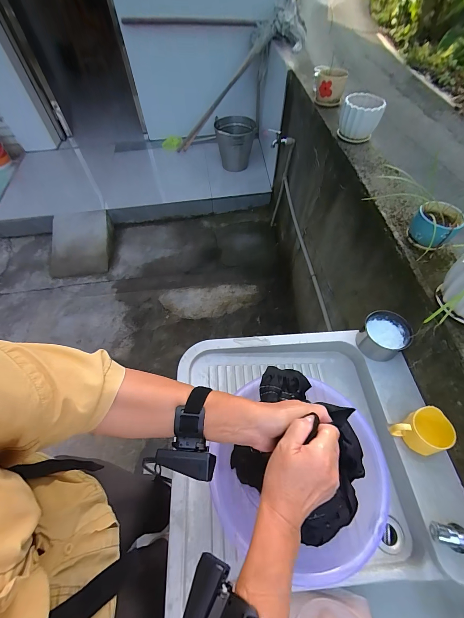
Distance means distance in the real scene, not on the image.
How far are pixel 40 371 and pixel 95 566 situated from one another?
29.2 cm

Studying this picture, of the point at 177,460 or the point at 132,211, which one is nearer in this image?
the point at 177,460

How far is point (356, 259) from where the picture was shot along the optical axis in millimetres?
923

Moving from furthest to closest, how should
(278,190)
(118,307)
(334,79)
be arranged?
(278,190)
(118,307)
(334,79)

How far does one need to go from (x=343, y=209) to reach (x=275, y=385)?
79.2 centimetres

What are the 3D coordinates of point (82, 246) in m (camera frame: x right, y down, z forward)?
(-0.987, -0.413, 1.782)

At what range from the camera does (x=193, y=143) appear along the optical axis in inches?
84.95

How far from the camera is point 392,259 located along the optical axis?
0.706 m

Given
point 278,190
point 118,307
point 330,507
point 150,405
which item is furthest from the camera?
point 278,190

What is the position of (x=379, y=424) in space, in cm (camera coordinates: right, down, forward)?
(34.9, 27.3, 63.6)

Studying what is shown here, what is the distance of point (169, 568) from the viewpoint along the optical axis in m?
0.472

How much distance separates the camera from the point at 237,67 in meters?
1.794

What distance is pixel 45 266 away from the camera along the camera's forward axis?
1835 mm

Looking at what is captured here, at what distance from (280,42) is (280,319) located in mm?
1770

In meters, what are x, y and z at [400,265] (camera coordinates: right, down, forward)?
(0.424, -0.111, 0.677)

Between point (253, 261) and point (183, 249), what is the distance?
513mm

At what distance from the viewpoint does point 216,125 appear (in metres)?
1.899

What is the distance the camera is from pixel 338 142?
99.5 cm

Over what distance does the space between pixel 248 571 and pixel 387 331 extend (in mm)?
623

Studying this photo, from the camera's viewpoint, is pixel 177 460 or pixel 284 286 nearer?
pixel 177 460

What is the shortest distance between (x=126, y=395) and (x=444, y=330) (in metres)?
0.619

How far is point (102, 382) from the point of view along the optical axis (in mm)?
305

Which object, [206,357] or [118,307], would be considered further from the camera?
[118,307]
